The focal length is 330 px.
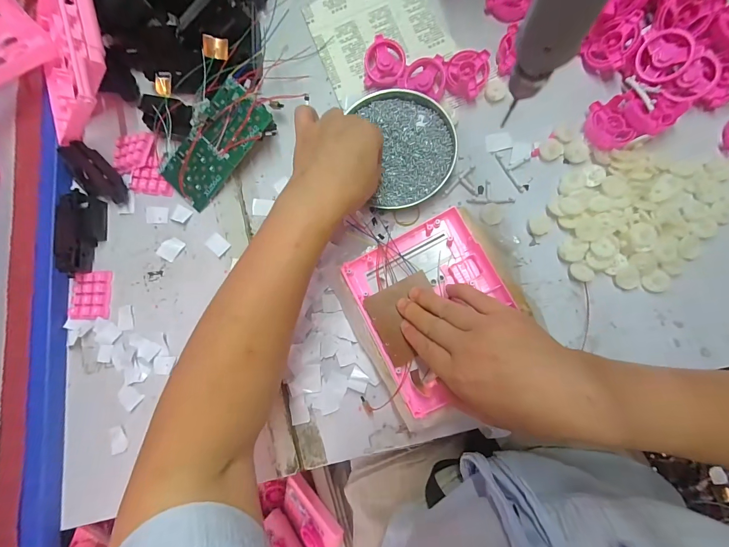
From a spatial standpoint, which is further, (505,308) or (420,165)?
(420,165)

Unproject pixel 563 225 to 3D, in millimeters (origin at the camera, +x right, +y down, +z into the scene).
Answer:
(210, -51, 352)

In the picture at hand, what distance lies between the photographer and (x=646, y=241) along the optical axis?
0.33 metres

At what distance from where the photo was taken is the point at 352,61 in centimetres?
41.5

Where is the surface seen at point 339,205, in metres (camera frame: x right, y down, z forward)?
(-0.021, -0.056, 0.275)

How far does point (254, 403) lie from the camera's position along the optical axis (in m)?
0.25

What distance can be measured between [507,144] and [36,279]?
57.5cm

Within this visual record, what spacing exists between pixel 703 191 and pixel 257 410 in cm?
47.4

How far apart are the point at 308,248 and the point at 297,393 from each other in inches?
7.37

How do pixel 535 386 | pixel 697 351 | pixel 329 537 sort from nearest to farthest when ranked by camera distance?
pixel 535 386, pixel 697 351, pixel 329 537

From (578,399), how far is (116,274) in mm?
496

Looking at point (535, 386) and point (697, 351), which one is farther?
point (697, 351)

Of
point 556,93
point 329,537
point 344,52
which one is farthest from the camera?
point 329,537

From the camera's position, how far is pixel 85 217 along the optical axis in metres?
0.41

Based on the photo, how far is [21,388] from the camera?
1.295 ft

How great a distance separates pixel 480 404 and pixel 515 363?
1.52 inches

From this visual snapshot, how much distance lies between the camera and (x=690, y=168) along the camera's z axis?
0.34m

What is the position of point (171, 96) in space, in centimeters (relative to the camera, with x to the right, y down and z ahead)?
(-22.4, -20.5, 38.7)

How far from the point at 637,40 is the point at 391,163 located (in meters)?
0.28

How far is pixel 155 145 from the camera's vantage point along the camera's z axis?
41.1cm

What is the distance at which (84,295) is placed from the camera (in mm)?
408

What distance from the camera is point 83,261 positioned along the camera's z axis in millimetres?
404

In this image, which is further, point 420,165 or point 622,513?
point 420,165
